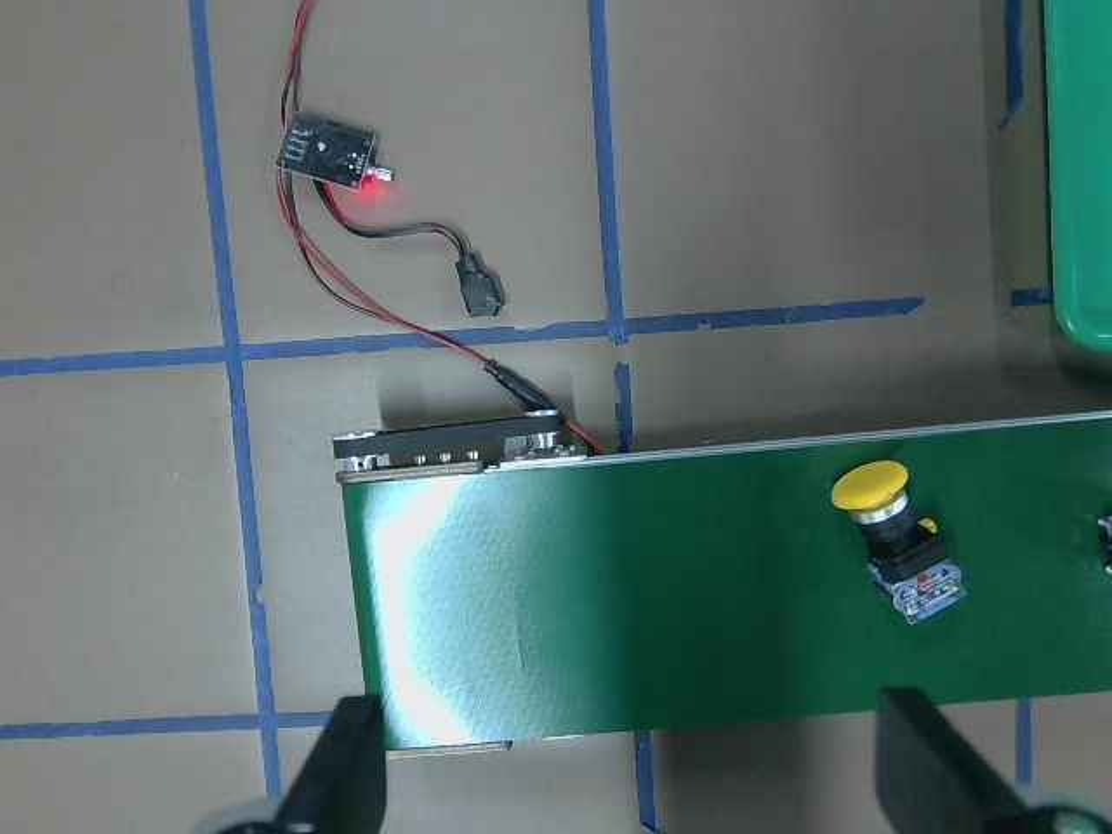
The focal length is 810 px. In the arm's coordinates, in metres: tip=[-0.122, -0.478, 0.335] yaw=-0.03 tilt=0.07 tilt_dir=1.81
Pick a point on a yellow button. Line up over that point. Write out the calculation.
Yellow button: at (874, 485)
Going straight down, the gripper lands at: (598, 506)
Gap right in the image ≈ 0.143 m
Gap up in the image ≈ 0.009 m
Image right, in the arm's axes = (cos(yaw), sin(yaw)) = (cos(-0.03), sin(-0.03)) = (1.000, -0.030)
Image up, in the arm's axes = (-sin(yaw), cos(yaw)) = (0.030, 1.000)
Move = gap right * image right + gap up * image up = 0.143 * (1.000, -0.030) + 0.009 * (0.030, 1.000) = (0.143, 0.005) m
New position = tip + move = (-0.122, -0.478) + (0.143, 0.005) = (0.021, -0.473) m
Distance to move = sqrt(0.143^2 + 0.005^2) = 0.143 m
Lined up to begin with (within 0.02 m)? 0.143 >= 0.02, so no
